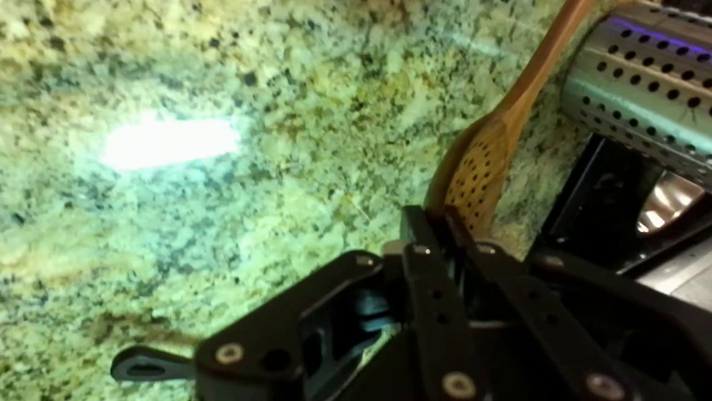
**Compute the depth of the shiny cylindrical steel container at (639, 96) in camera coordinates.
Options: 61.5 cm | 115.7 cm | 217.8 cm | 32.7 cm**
32.7 cm

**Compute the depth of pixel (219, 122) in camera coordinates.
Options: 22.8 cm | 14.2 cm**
22.8 cm

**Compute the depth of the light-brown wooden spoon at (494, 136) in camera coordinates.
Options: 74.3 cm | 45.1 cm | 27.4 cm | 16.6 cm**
16.6 cm

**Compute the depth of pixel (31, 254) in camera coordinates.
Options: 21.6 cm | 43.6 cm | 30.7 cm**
21.6 cm

